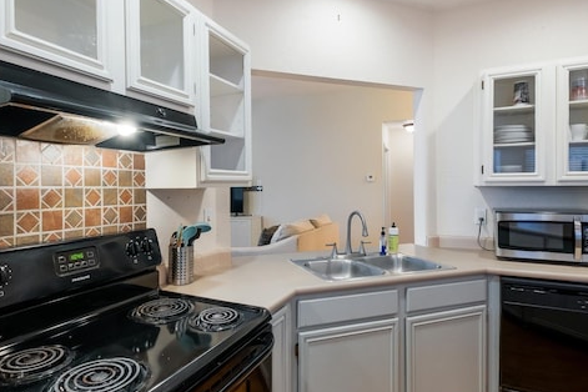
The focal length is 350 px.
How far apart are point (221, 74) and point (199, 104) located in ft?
1.27

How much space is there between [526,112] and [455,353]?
62.9 inches

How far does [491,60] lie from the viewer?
2.65 m

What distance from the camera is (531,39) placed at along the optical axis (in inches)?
99.6

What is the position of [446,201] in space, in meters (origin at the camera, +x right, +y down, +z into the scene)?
(1.17, 0.04, 2.78)

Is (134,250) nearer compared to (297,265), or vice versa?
(134,250)

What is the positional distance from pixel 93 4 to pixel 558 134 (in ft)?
8.25

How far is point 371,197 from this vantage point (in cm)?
527

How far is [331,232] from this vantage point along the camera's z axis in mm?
4637

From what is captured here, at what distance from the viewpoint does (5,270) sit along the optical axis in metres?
0.99

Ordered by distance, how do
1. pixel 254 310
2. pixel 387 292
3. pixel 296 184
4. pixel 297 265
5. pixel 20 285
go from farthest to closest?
pixel 296 184, pixel 297 265, pixel 387 292, pixel 254 310, pixel 20 285

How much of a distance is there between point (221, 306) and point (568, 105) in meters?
2.33

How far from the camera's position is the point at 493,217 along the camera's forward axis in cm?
235

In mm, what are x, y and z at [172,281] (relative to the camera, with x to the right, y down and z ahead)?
(-574, 404, 1656)

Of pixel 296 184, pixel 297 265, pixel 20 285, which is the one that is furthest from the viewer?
pixel 296 184

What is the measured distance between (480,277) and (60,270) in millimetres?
2016

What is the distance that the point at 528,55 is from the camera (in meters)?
2.54

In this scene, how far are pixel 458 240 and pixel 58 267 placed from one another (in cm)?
255

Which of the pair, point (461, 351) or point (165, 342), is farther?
point (461, 351)

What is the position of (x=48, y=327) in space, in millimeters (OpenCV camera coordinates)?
(-770, 411, 1084)

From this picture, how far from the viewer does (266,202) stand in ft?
19.5

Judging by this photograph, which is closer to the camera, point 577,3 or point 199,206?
point 199,206

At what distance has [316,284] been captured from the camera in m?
1.69
